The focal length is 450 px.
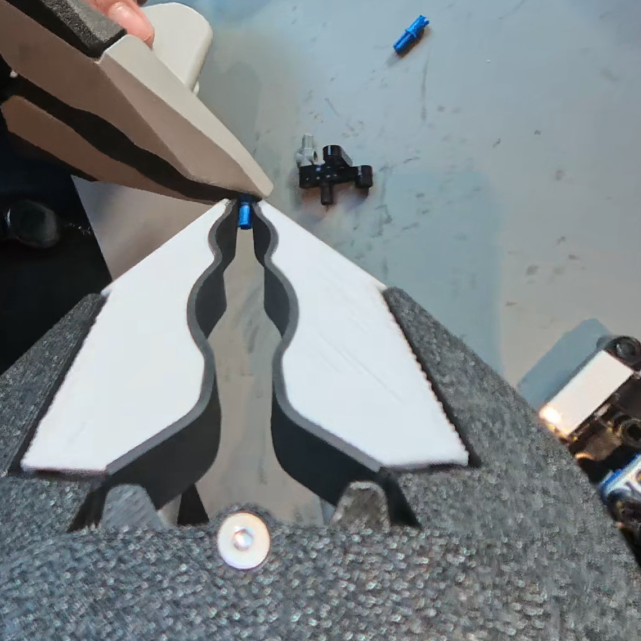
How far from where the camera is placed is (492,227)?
0.17 meters

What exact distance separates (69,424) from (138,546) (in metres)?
0.02

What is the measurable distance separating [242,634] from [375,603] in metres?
0.01

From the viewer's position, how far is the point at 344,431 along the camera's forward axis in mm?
73

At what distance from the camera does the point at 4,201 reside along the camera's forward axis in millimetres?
225

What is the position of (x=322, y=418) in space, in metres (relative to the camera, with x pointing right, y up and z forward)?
(-0.001, -0.014, 0.074)

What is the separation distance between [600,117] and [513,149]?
2.7 cm

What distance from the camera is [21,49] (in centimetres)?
11.0

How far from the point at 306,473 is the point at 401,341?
2.9 centimetres

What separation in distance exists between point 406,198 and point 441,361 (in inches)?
4.39

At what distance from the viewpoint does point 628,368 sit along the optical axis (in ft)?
0.45

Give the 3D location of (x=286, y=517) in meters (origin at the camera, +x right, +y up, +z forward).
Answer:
(-0.016, -0.076, 0.196)

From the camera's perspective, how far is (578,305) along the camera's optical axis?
0.541 feet

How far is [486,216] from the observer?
0.569ft

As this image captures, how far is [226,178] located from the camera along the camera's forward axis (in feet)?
0.45

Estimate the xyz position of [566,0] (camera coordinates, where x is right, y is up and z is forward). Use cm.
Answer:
(8.8, 11.8, 16.5)

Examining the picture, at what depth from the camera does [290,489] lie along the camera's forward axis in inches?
7.68
